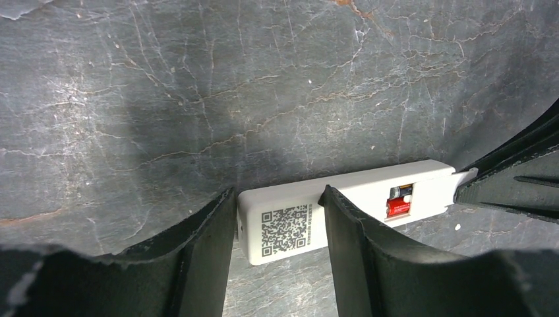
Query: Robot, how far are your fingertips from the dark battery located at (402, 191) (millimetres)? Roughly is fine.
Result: Approximately 80 millimetres
